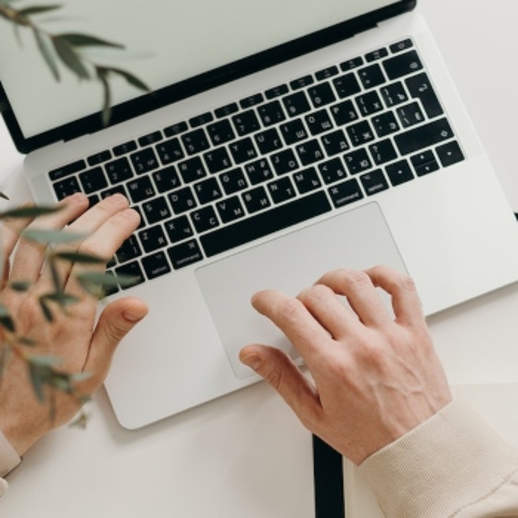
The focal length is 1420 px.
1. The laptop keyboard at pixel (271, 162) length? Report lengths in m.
around 0.273 m
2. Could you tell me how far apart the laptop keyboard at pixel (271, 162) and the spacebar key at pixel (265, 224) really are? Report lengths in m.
around 0.044 m
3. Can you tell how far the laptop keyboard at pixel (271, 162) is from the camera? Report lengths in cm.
around 98.6 cm
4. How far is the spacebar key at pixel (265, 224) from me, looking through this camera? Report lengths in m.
around 0.979 m
